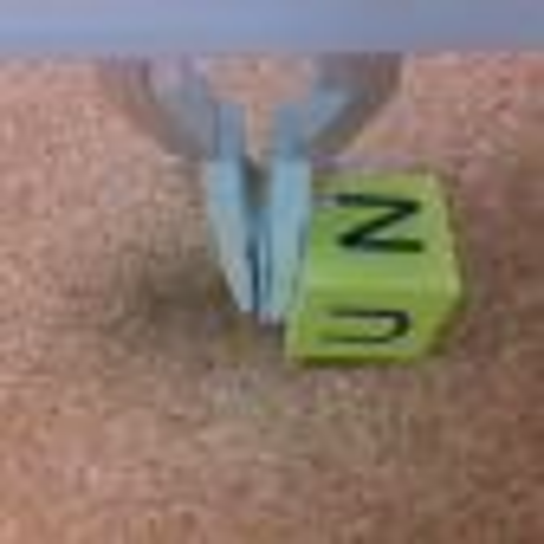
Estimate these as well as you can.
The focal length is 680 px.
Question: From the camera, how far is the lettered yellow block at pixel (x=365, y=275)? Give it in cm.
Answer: about 20.6 centimeters

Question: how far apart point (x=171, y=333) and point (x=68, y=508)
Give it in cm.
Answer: about 4.9 centimeters

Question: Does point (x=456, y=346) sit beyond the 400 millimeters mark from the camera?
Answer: no

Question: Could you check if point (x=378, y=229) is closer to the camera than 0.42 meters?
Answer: yes

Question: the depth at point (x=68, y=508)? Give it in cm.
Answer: about 16.0 centimeters

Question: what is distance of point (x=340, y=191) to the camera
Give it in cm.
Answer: about 22.0 centimeters

